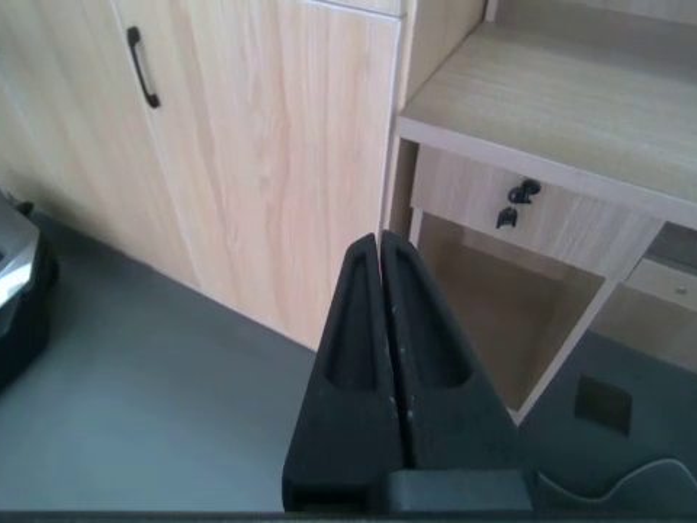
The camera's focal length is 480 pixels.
**Which of the two, point <209, 488> or point <485, 41>, is further from the camera?**
point <209, 488>

**Which of the two, point <610, 173> or point <7, 400>, is further from the camera?**
point <7, 400>

**Which of the two, point <118, 64> or point <295, 288>, is further from the camera?**
point <295, 288>

**Distance from camera to point <578, 481>: does it exceed 0.4 meters?**
yes

**Now find how far point <610, 173> is from point <295, 288>. Use m. Number only.**
0.559

**What is the true 3D distance from point <578, 481> to point <209, 488>? Use m. Number only.**
0.737

**Distance between point <485, 41> and point <118, 64> please
Use m. Number only.**
0.549

